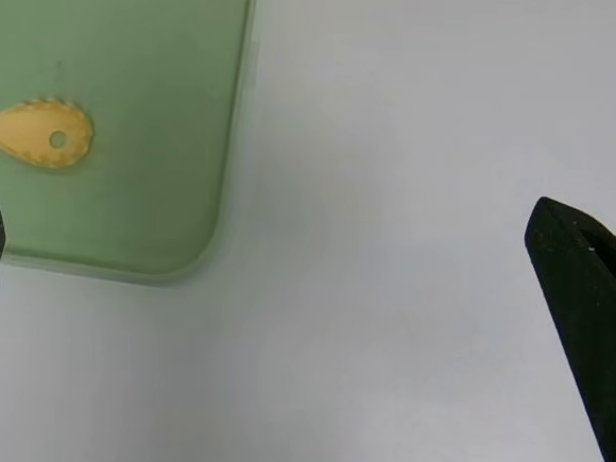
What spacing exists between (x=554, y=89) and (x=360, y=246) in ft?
0.409

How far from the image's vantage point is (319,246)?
14.20 inches

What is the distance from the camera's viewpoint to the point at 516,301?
1.157 ft

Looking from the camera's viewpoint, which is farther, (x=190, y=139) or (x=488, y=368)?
(x=190, y=139)

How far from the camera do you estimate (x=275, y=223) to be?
1.192 feet

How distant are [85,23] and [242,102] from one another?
0.104 m

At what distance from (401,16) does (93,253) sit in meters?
0.208

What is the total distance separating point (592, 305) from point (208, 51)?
31.4 cm

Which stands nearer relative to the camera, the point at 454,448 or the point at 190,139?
the point at 454,448

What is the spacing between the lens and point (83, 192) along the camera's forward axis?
1.208 feet

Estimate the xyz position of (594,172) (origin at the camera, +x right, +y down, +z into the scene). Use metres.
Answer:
(0.137, -0.028, 0.361)

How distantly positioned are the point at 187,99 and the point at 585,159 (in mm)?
204

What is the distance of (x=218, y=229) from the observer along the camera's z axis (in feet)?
1.190

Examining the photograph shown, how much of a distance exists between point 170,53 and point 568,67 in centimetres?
20.6

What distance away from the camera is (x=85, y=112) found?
1.231 feet

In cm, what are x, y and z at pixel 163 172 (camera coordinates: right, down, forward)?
(-7.9, -3.2, 36.8)

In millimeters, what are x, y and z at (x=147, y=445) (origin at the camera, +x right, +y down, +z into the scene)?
(-84, 112, 347)

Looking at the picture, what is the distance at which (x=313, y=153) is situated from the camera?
14.52 inches

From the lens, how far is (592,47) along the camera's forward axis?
14.65 inches

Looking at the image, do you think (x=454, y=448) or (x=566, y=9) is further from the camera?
(x=566, y=9)

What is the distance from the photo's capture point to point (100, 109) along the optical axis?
1.231ft
